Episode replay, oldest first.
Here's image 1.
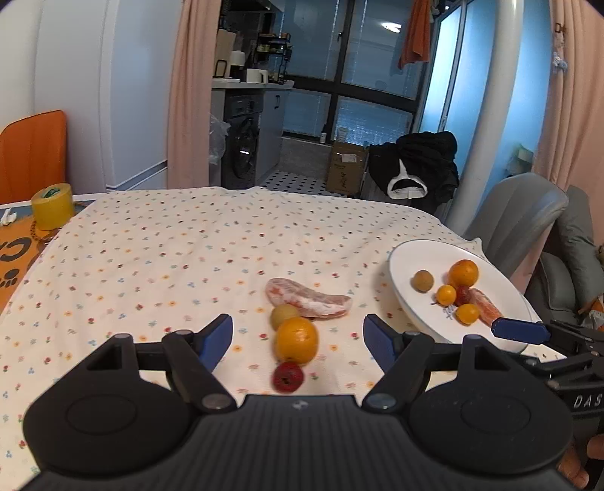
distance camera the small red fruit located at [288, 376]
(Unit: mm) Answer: approx. 196 mm
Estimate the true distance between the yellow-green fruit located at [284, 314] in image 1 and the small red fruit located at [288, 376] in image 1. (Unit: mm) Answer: approx. 62 mm
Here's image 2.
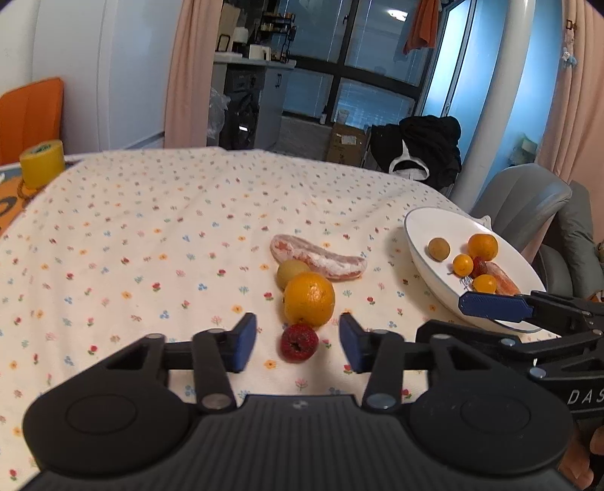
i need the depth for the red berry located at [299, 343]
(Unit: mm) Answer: approx. 167 mm
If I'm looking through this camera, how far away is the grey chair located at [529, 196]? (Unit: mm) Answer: approx. 813 mm
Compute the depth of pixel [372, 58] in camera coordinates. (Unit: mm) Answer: approx. 2110 mm
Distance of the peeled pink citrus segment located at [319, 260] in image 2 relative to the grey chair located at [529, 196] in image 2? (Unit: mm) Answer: approx. 1082 mm
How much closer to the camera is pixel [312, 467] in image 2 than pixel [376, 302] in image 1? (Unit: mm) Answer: 260 mm
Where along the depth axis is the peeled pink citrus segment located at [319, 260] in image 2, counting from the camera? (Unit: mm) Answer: approx. 231 mm
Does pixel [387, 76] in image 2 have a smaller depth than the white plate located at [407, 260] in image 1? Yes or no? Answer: no
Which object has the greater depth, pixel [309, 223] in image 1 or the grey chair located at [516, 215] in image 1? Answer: the grey chair located at [516, 215] in image 1
